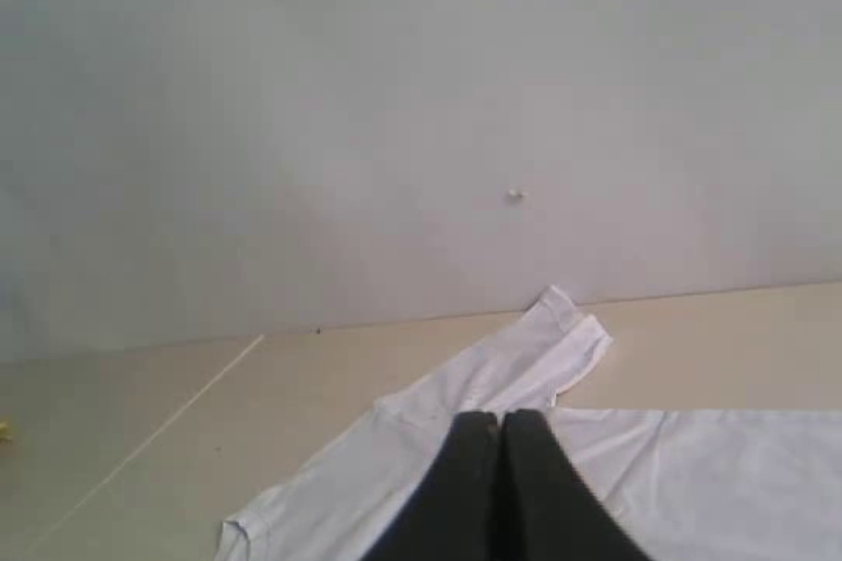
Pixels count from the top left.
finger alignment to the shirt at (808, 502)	Right 17.7 cm / down 20.8 cm
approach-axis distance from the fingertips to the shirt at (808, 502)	25.5 cm
